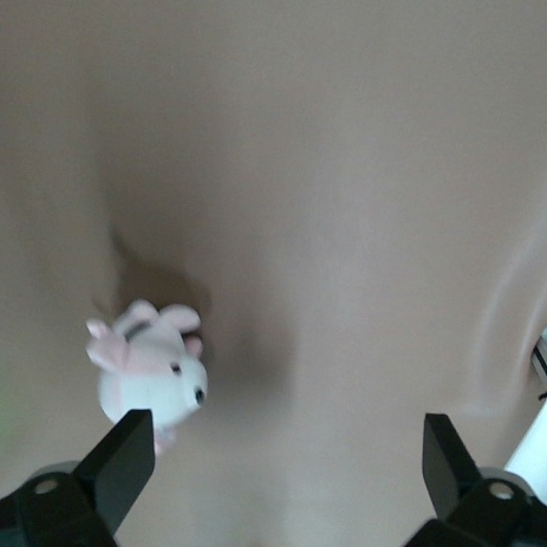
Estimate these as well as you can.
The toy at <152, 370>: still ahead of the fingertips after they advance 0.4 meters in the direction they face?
No.
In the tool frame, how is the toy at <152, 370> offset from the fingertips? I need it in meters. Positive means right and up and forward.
(-0.162, -0.072, 0.308)
